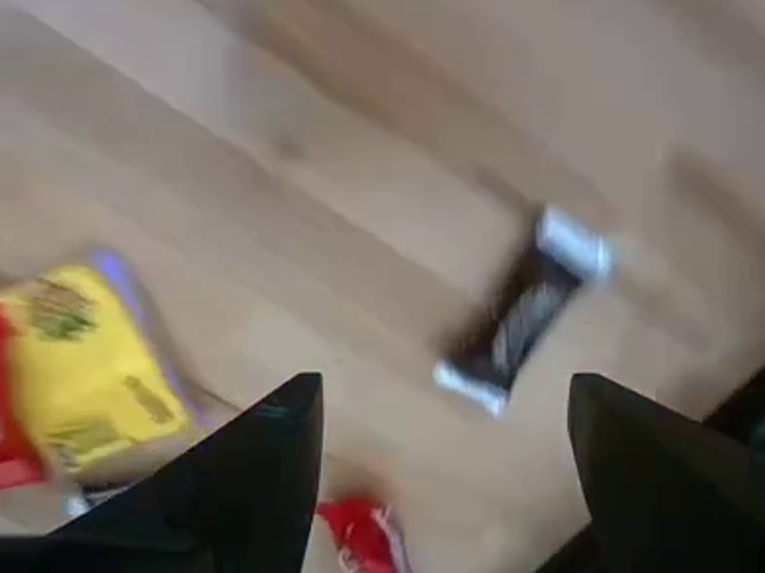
Input: What does the yellow packet at <98, 403> measure across, in m? Answer in JSON.
Output: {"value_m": 0.056}
Input: what is distance of the yellow packet at <98, 403> to the camera
[m] Answer in JSON.
Output: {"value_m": 0.251}
